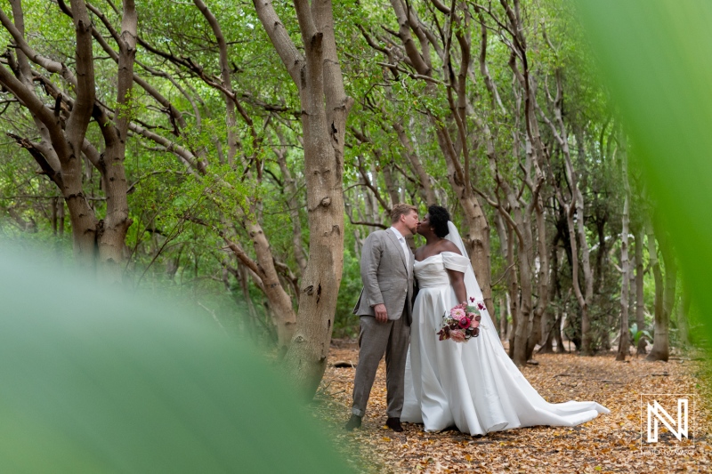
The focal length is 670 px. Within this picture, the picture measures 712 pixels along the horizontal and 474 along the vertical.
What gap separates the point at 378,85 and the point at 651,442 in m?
5.75

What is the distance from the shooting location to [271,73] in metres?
10.8

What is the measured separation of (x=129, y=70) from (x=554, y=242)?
40.7 feet

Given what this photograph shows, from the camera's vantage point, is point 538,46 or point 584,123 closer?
point 538,46

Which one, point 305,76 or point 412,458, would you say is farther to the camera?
point 305,76

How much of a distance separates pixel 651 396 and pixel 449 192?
6357 millimetres

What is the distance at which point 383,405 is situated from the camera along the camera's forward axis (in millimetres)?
7812

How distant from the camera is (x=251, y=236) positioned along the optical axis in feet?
33.3

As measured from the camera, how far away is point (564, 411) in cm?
642

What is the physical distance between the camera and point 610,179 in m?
14.3

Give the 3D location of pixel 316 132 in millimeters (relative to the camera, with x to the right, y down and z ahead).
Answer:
(-354, -939, 5969)

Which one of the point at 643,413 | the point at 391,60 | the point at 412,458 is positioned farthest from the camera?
the point at 391,60

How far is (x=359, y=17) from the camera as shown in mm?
8844

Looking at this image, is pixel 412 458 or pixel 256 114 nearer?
pixel 412 458

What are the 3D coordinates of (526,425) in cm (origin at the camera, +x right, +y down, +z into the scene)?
(158, 175, 620)

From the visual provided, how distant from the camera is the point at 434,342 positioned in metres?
6.35

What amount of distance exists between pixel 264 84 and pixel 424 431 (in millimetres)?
7885

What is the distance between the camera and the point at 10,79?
6605mm

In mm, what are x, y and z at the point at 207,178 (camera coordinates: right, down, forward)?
(-1959, -777, 8828)

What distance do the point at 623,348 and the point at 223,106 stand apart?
967cm

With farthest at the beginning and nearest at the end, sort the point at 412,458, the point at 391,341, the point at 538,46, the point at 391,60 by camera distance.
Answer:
the point at 538,46
the point at 391,60
the point at 391,341
the point at 412,458

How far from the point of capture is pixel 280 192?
1850 cm

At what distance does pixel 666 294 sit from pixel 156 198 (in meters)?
8.89
